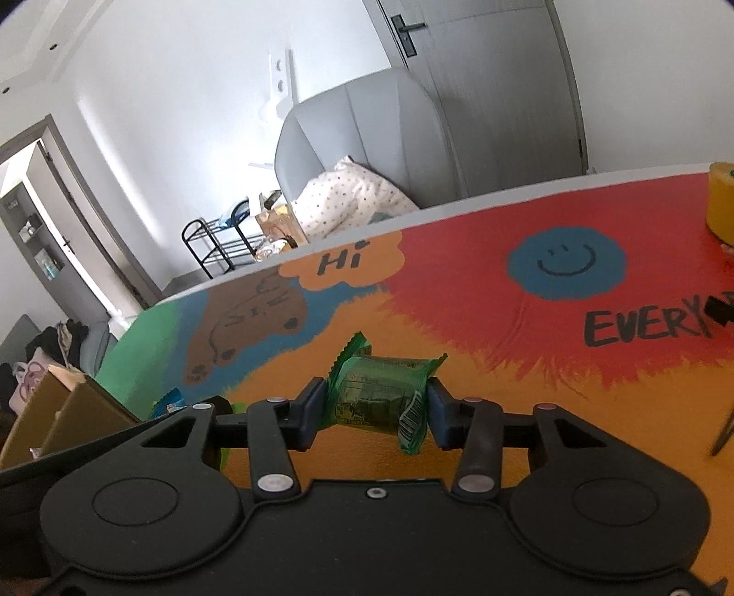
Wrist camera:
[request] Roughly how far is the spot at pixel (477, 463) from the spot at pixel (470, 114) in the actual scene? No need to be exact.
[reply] roughly 1.8 metres
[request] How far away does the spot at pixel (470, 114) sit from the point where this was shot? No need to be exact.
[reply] roughly 1.5 metres
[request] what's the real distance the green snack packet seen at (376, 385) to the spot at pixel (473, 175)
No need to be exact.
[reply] roughly 1.8 metres
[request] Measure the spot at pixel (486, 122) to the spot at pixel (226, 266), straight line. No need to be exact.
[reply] roughly 2.0 metres
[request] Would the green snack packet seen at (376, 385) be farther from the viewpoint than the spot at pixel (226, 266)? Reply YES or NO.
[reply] NO
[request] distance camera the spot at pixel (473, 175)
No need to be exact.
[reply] roughly 1.7 metres
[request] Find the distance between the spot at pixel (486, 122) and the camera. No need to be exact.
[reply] roughly 1.5 metres
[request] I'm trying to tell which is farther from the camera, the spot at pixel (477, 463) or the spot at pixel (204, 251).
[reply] the spot at pixel (204, 251)
